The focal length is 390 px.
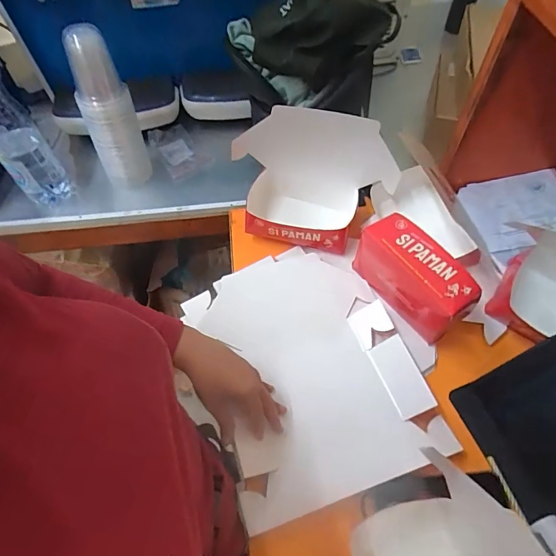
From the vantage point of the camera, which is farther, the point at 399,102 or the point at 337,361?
the point at 399,102

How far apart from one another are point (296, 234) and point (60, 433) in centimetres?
48.0

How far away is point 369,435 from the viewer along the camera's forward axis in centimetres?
52.6

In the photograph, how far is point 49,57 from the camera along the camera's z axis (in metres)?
0.756

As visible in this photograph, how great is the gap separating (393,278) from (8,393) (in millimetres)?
506

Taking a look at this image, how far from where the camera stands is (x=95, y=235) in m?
0.793

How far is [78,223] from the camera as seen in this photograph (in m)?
0.767

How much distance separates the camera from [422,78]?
1.032 meters

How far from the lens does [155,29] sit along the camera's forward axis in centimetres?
80.2

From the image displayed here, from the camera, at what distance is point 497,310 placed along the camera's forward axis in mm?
602

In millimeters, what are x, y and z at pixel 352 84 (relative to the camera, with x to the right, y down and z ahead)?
(121, -313, 644)

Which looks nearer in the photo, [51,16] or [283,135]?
[283,135]

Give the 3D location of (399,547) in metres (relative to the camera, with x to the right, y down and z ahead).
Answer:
(0.144, 0.319, 0.458)

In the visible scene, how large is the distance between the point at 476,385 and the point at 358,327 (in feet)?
0.588

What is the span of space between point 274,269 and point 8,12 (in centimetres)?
67.2

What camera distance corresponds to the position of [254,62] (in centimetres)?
66.4

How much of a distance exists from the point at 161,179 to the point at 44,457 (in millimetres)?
686

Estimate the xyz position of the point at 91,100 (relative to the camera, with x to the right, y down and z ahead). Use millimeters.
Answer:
(-316, -300, 673)

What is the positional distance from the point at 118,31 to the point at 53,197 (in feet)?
1.137

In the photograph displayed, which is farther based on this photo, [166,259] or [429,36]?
[166,259]

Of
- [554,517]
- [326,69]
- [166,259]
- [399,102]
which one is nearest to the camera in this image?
[554,517]

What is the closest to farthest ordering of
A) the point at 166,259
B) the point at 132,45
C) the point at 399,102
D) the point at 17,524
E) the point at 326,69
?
the point at 17,524 < the point at 326,69 < the point at 132,45 < the point at 399,102 < the point at 166,259

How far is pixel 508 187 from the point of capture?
70.2cm
